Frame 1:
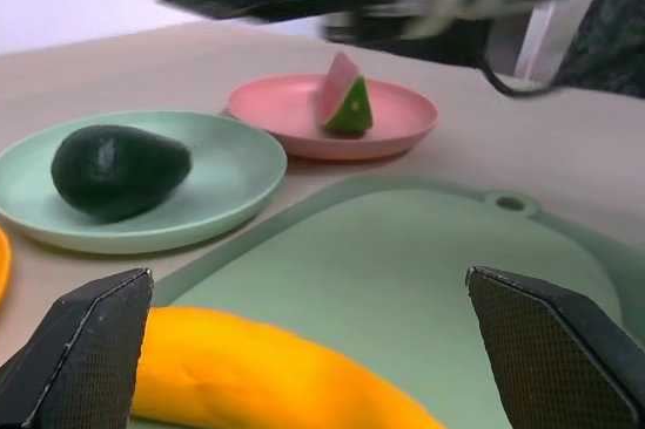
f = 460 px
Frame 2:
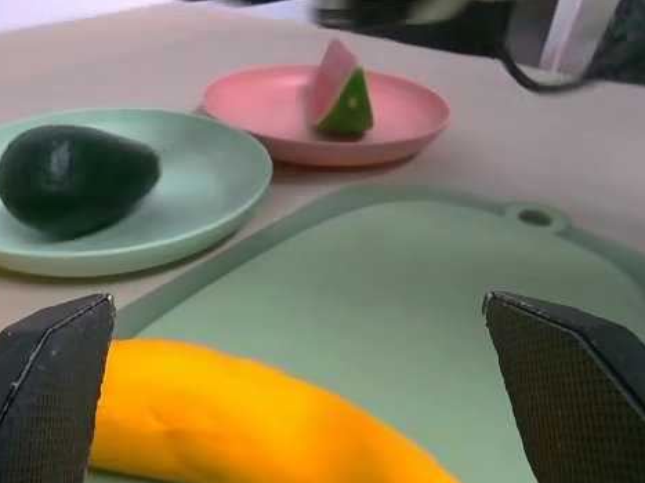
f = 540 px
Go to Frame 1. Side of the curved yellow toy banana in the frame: left.
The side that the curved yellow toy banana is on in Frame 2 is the left.
